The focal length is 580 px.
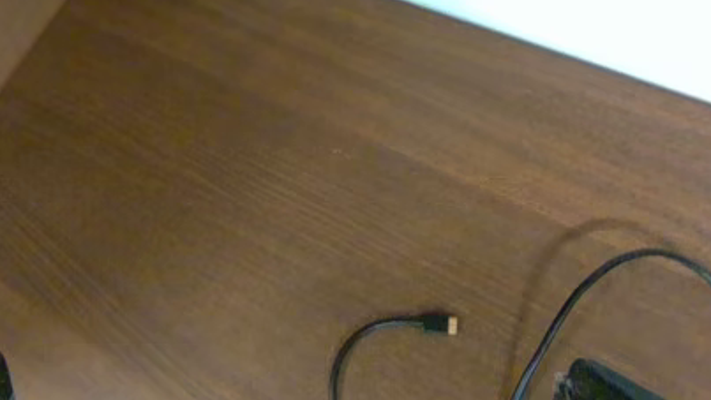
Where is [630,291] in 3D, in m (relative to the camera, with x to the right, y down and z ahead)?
(0.210, 0.070, 0.464)

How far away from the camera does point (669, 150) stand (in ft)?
1.632

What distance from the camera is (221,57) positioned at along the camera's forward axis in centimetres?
57.3

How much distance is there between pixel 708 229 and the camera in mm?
473

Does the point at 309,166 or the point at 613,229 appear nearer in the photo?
the point at 613,229

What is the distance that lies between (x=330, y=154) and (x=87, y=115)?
0.262 metres

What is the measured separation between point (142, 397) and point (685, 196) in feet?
1.551

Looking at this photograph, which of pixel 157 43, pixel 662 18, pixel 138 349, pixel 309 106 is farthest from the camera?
pixel 157 43

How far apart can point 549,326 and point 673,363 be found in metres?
0.087

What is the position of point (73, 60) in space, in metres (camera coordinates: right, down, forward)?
(-0.308, -0.152, 0.592)

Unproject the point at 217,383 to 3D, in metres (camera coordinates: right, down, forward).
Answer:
(-0.114, 0.151, 0.467)

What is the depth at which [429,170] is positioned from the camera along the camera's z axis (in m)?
0.511

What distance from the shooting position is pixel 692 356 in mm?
445

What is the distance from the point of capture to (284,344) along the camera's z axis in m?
0.473

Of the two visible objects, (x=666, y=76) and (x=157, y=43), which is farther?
(x=157, y=43)

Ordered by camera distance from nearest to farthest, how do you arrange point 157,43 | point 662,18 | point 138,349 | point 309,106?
1. point 662,18
2. point 138,349
3. point 309,106
4. point 157,43

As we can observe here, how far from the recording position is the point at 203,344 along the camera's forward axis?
478 millimetres

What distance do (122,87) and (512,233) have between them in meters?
0.407

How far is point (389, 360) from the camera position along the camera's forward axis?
1.516 ft

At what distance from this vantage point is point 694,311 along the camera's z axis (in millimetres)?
455

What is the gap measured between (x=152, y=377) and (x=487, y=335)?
27.7cm

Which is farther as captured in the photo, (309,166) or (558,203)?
(309,166)

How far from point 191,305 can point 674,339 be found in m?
0.381
